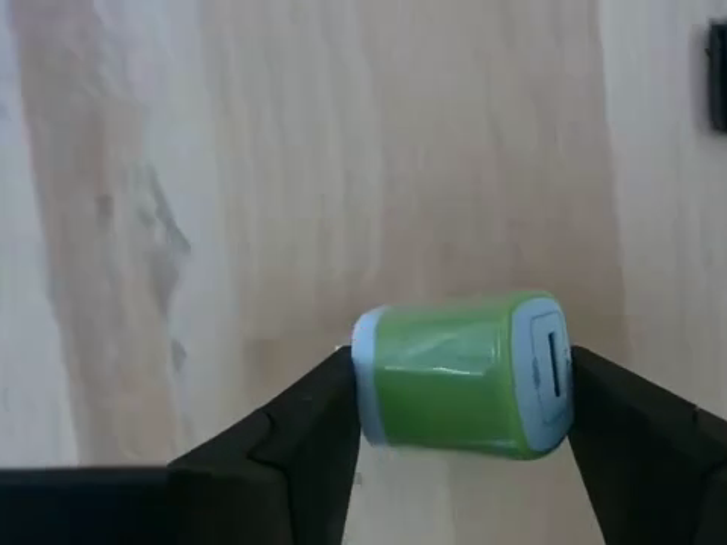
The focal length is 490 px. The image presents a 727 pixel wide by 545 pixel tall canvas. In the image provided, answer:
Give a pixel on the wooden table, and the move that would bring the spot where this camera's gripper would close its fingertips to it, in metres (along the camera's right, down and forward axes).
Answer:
(303, 180), offset (-0.035, -0.041, 0.007)

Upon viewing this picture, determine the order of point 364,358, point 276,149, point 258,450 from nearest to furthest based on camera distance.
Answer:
1. point 258,450
2. point 364,358
3. point 276,149

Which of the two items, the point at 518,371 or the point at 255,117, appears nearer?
the point at 518,371

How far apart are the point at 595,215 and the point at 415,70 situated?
52 millimetres

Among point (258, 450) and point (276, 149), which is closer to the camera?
point (258, 450)

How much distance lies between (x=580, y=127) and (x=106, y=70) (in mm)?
109

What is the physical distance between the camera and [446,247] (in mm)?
111

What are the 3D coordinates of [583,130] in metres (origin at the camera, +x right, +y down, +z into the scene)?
(0.049, -0.031, 0.104)

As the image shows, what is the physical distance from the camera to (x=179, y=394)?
4.93 inches

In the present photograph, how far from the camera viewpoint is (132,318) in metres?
0.125

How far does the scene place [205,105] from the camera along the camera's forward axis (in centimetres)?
11.7

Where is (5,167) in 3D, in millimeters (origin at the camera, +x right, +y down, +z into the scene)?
(-85, -25, 126)

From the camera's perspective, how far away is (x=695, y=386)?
10.5 cm

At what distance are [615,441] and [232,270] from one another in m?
0.089

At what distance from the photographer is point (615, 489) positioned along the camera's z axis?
0.076m

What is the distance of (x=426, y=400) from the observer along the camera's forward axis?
8.6 centimetres

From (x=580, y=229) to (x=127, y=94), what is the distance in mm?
108

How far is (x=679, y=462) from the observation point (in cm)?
6.0
